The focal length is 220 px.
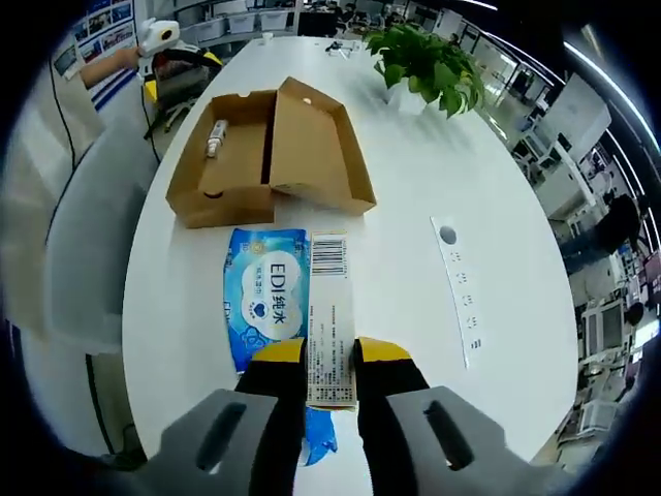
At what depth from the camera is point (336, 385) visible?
0.098m

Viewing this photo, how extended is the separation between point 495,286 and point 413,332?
0.718ft

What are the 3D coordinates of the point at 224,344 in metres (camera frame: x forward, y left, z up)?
(0.244, 0.143, -0.134)

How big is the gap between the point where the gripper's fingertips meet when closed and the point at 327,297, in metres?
0.027

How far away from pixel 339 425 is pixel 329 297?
228 mm

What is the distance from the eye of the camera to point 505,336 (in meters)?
0.297

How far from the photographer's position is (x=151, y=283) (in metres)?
0.256

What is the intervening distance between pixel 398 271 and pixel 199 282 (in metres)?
0.302

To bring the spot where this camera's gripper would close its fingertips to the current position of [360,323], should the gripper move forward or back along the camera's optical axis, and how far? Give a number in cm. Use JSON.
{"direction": "forward", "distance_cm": 15.7}

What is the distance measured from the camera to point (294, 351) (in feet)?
0.307

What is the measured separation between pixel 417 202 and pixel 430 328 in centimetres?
23.7

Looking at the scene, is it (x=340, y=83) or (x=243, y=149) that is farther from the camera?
(x=340, y=83)

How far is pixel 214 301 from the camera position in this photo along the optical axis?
0.267 m

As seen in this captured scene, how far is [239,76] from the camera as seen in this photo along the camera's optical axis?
0.578m

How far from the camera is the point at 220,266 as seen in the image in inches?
11.46

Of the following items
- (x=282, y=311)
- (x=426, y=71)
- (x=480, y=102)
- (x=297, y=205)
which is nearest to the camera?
(x=282, y=311)

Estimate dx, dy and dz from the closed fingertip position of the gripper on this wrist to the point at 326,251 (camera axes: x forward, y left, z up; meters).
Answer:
(0.019, 0.014, 0.050)

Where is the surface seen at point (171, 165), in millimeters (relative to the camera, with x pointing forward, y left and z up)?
(360, 349, 172)

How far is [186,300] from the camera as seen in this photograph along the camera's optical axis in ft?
0.851

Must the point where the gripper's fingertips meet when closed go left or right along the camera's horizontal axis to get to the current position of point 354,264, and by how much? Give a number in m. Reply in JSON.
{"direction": "right", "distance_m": 0.024}

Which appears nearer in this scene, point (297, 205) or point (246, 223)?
point (246, 223)

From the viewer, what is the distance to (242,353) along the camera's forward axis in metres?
0.217

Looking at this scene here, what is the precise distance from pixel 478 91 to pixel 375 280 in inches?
23.81

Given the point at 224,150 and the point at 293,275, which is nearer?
the point at 293,275

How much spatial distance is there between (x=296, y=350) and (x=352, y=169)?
13.29 inches

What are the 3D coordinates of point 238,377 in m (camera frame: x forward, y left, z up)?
(0.228, 0.123, -0.175)

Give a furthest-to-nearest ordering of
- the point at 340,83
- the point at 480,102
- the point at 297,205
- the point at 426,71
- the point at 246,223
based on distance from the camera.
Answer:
1. the point at 340,83
2. the point at 480,102
3. the point at 426,71
4. the point at 297,205
5. the point at 246,223
